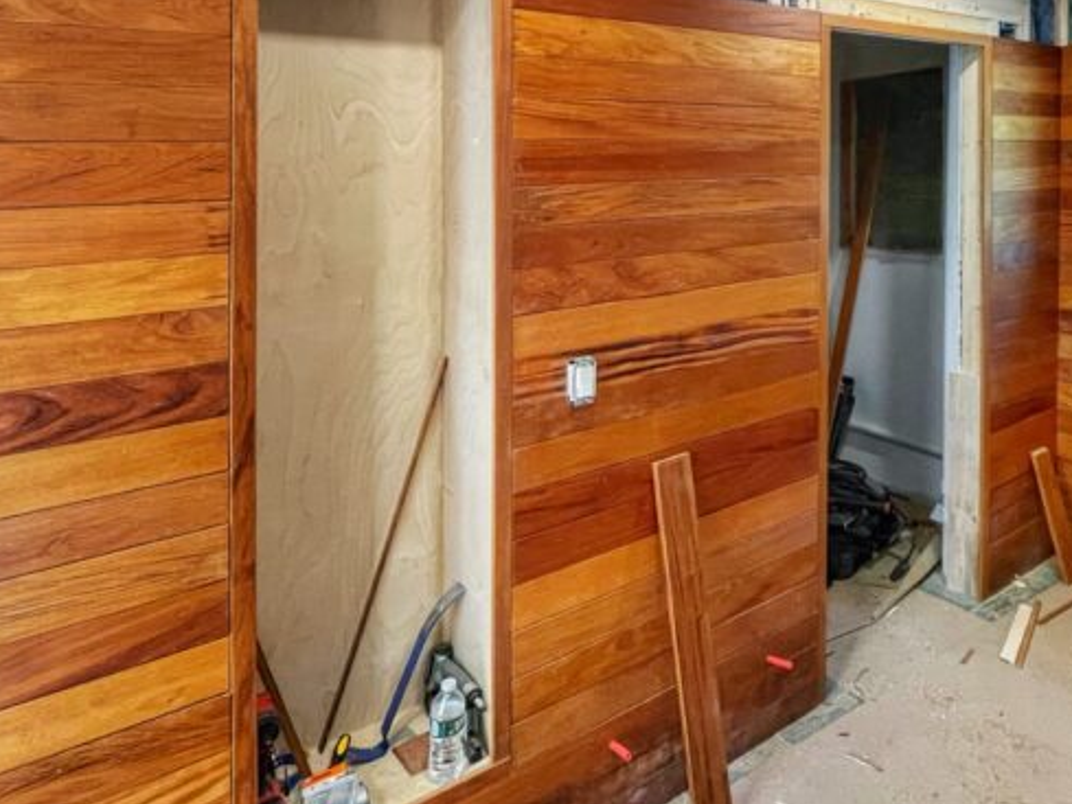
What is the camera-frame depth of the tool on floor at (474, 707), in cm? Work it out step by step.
Edges: (427, 663), (487, 749)
Actual size parallel to the image plane ≈ 26.4 cm
Apparent size = √((487 - 427)² + (749 - 663)²) = 105 px
Focal length ≈ 810 px
Distance = focal length · actual size / apparent size = 810 · 26.4 / 105 = 203.7 cm
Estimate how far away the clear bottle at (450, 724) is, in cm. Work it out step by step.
Edges: (448, 677), (448, 782)
Actual size parallel to the image plane ≈ 24.9 cm
Apparent size = 782 - 677 = 105 px
Distance = focal length · actual size / apparent size = 810 · 24.9 / 105 = 192.1 cm
